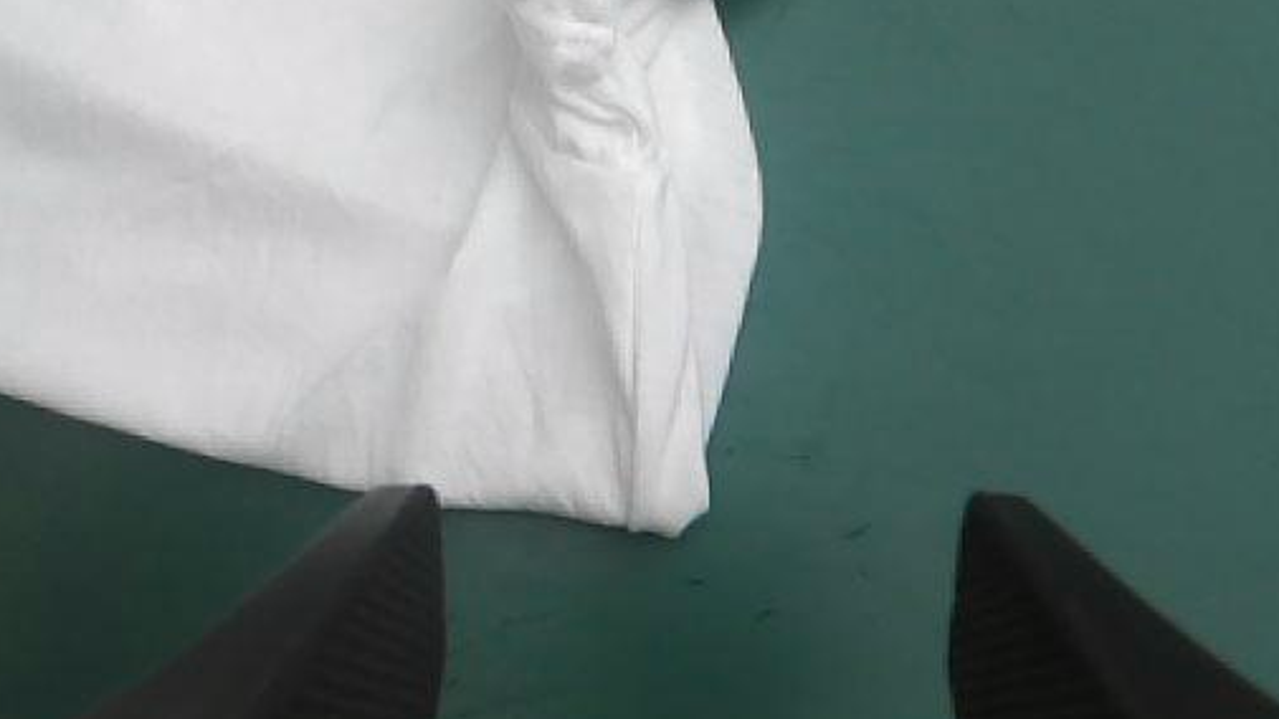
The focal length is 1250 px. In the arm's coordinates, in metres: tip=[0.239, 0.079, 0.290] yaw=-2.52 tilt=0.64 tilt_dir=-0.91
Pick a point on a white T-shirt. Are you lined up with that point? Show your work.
White T-shirt: at (315, 143)
Going straight down, the gripper lands at: (704, 593)
Offset right in the image: about -0.110 m
Offset up in the image: about 0.118 m
Image right, in the arm's axes = (cos(yaw), sin(yaw)) = (cos(-2.52), sin(-2.52)) = (-0.813, -0.582)
Image up, in the arm's axes = (-sin(yaw), cos(yaw)) = (0.582, -0.813)
Move = offset right * image right + offset up * image up = -0.110 * (-0.813, -0.582) + 0.118 * (0.582, -0.813) = (0.158, -0.032) m
Target = tip + move = (0.239, 0.079) + (0.158, -0.032) = (0.397, 0.047) m
Length of the move = sqrt(0.158^2 + (-0.032)^2) = 0.161 m
Lined up (within 0.02 m)? 0.161 >= 0.02, so no
